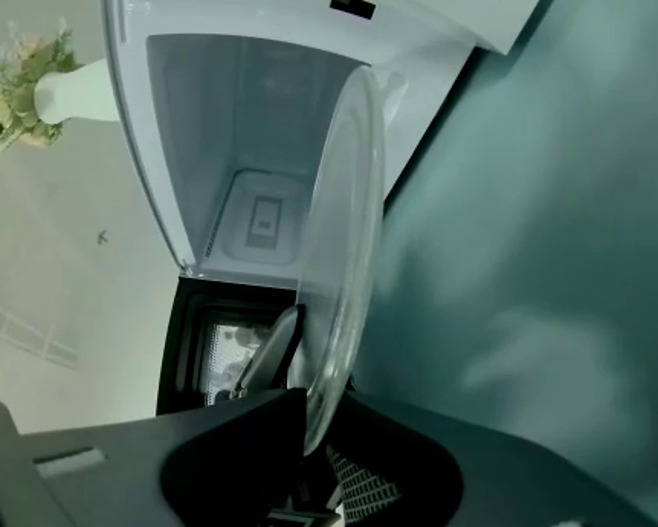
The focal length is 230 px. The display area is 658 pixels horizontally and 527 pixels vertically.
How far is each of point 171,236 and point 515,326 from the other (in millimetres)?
324

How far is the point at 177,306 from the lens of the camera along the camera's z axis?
0.917 ft

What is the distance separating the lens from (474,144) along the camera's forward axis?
0.13m

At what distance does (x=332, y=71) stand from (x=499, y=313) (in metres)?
0.41

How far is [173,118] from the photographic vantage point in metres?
0.16

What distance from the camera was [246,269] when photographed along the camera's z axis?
1.073ft

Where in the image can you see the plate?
(344,232)

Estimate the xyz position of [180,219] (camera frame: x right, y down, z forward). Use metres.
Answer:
(-0.161, -0.050, 0.225)

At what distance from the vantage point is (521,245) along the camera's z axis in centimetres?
9.7

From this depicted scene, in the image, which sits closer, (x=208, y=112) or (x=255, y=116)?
(x=208, y=112)

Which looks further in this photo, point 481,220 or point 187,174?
point 187,174

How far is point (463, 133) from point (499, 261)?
93 millimetres

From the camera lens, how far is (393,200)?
221mm

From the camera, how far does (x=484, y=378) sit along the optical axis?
0.346 ft

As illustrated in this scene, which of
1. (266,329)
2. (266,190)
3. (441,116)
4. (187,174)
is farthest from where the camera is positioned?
(266,190)

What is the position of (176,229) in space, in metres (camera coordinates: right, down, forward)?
(-0.176, -0.041, 0.238)

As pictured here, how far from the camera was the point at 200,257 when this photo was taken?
0.31 metres

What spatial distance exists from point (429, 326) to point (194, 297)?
0.968 feet
